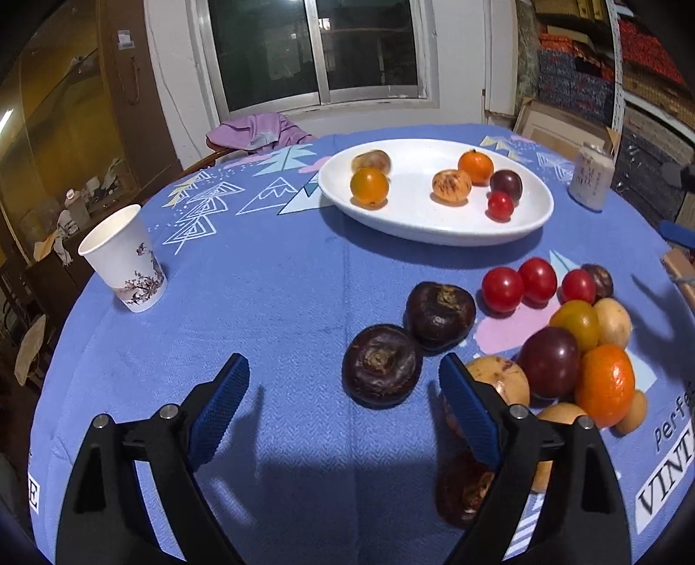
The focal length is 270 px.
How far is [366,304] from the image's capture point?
0.596 ft

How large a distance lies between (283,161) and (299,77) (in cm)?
110.1

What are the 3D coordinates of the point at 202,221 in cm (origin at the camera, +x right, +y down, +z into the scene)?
(-18.6, -8.5, 31.0)

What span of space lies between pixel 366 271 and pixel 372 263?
11 millimetres

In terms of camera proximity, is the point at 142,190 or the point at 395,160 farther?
the point at 142,190

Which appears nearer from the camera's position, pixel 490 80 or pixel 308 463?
pixel 308 463

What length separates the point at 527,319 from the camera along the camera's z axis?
153mm

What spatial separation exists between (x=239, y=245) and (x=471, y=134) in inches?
20.68

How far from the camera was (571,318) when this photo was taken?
0.11 metres

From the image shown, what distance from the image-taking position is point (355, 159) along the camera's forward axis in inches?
11.66

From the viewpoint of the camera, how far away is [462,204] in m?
0.25

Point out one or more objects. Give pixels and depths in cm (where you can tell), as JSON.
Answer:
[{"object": "tablecloth", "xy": [269, 287], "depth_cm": 20.4}, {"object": "dark round fruit", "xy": [382, 370], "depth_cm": 12.4}, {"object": "white plate", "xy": [534, 217]}]

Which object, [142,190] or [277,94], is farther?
[277,94]

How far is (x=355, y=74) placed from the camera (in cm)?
107.8

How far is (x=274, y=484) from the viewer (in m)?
0.10

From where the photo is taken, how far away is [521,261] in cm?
19.2

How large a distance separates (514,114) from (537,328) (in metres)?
1.65

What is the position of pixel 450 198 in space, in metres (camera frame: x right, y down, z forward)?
(0.106, -0.087, 0.239)
